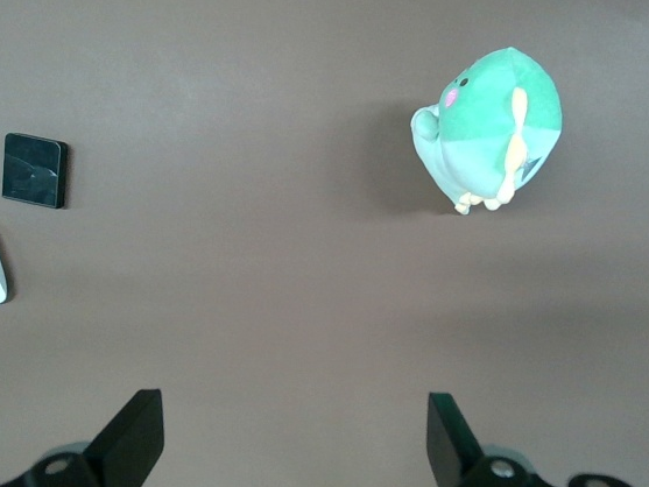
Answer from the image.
Q: Give the depth of the spot at pixel (x=125, y=161) relative to the camera. Use inches. Reply in plain English.
A: Looks like 22.4 in.
Q: i need the depth for the point at (x=34, y=169)
Use inches. Reply in plain English.
A: Roughly 22.2 in from the viewpoint.
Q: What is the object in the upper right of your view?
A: A plush toy
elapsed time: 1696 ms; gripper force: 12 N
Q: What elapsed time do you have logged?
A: The elapsed time is 1696 ms.
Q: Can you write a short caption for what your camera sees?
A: A plush toy and a small black rectangular object rest on a plain grey-brown surface.
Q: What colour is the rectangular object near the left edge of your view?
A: It is black.
